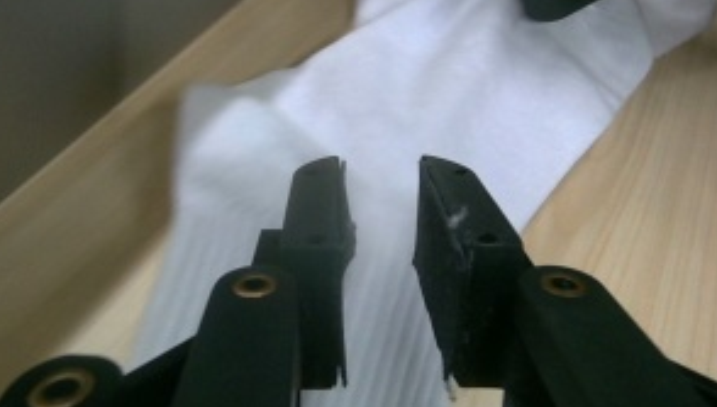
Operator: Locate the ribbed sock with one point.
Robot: [459, 69]
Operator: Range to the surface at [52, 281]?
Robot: 4.4 inches
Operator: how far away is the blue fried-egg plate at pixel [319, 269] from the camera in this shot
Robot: I don't see any blue fried-egg plate in this image.
